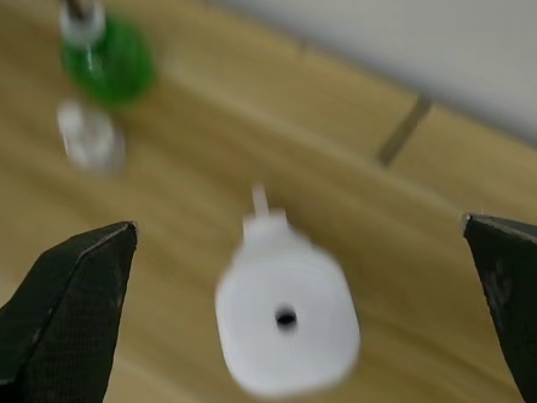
Q1. With the camera looking straight north, which compass direction, east or west, leads from the white mosquito repellent heater toward the white cap located at (94,143)?
1) west
2) east
A1. 1

Q2. If the screen darkens row by row starting at the top, which of the white cap located at (94,143) or the white mosquito repellent heater goes dark first?
1) the white cap
2) the white mosquito repellent heater
A2. 1

Q3. If the white cap located at (94,143) were moved halfway toward the white mosquito repellent heater, would it then be left of the white mosquito repellent heater in the camera's view?
1) yes
2) no
A3. 1

Q4. If a scanner read this picture from top to bottom, which of the white mosquito repellent heater or the white cap located at (94,143) would get scanned last?
1) the white mosquito repellent heater
2) the white cap
A4. 1

